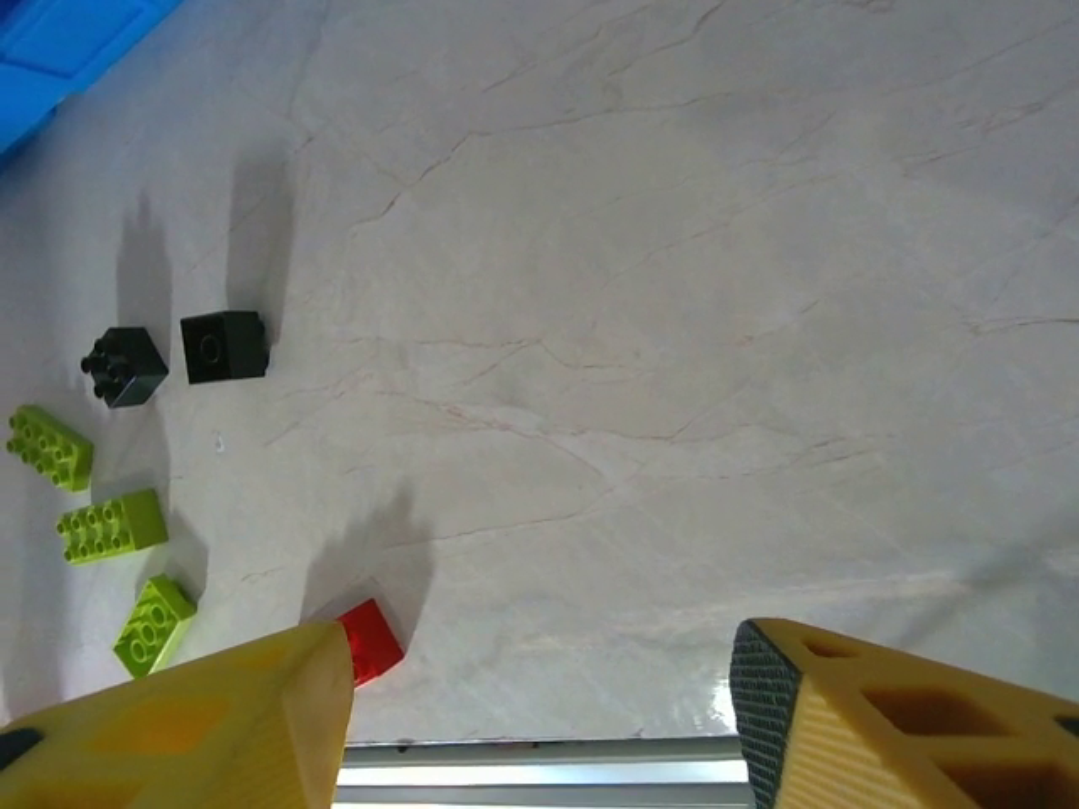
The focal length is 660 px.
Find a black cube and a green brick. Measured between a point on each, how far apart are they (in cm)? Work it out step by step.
Black cube: pixel (226, 346), depth ≈ 29.9 cm
Green brick: pixel (118, 526), depth ≈ 35.9 cm
Gap in the image plane ≈ 12.8 cm
Depth gap = 35.9 - 29.9 = 6.0 cm
Straight-line distance = sqrt(gap in the image plane^2 + depth gap^2) = sqrt(12.8^2 + 6.0^2) = 14.1 cm
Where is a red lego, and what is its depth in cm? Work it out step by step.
Position in the image: (376, 649)
Edges: (348, 612), (381, 673)
Apparent size = sqrt((381 - 348)^2 + (673 - 612)^2) = 69 px
Actual size ≈ 3.1 cm
Distance = focal length * actual size / apparent size = 660 * 3.1 / 69 = 29.7 cm
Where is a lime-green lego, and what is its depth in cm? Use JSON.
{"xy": [46, 445], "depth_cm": 39.4}
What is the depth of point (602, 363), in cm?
24.8
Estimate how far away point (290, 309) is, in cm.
31.2
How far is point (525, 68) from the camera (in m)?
0.248
